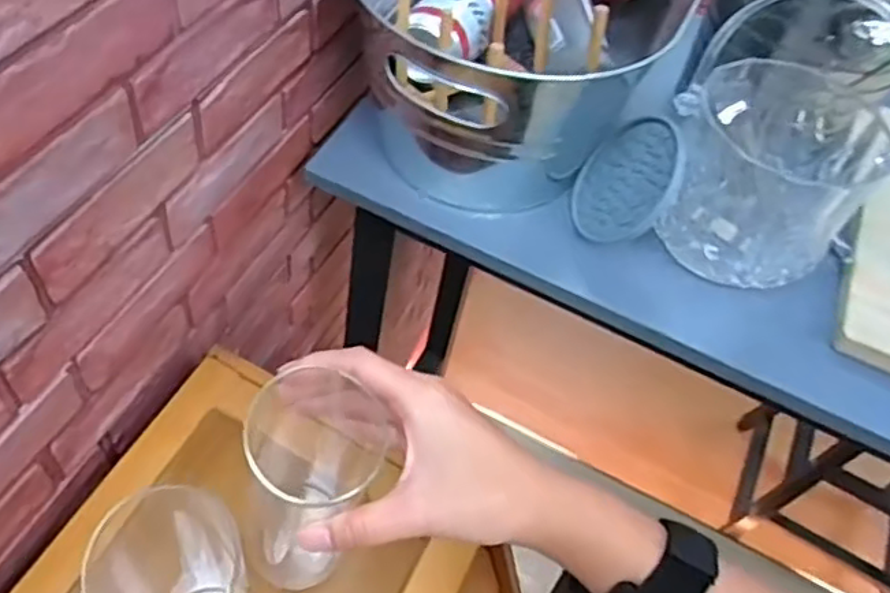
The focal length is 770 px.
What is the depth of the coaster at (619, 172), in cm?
53.9
